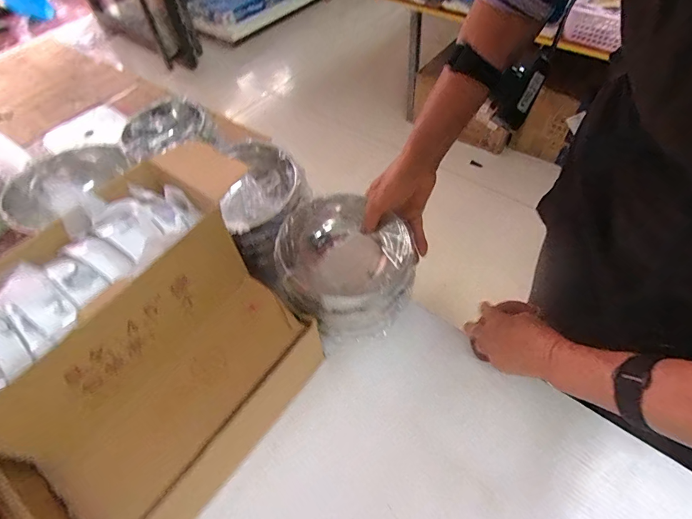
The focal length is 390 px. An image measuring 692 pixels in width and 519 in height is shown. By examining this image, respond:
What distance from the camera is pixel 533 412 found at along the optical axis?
0.48 meters

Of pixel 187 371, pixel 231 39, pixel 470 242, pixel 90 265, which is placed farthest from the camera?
pixel 231 39

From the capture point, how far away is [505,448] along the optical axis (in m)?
0.47

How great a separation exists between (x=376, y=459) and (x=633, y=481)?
292 millimetres

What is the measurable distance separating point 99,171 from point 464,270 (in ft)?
4.25

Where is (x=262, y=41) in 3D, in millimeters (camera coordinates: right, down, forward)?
(-468, -1236, 2221)

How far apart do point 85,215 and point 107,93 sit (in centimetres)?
238.6

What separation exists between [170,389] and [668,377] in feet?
1.46

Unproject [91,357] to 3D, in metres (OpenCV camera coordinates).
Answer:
(-0.224, 0.087, 0.346)

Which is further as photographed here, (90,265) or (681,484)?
(681,484)

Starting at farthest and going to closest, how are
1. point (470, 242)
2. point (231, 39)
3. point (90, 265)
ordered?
point (231, 39)
point (470, 242)
point (90, 265)

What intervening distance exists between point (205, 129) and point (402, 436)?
502 millimetres

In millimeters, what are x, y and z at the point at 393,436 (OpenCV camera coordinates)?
(60, 222, 488)

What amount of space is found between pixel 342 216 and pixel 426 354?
0.22 metres

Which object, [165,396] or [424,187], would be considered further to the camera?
[424,187]

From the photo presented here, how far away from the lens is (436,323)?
0.55 m

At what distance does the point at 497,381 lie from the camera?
503 millimetres

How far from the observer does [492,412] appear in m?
0.49

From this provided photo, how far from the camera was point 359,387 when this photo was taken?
0.52m

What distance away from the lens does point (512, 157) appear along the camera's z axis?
1493mm

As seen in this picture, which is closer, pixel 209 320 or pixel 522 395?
pixel 209 320

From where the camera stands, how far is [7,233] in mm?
491

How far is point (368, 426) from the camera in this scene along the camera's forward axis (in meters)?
0.50
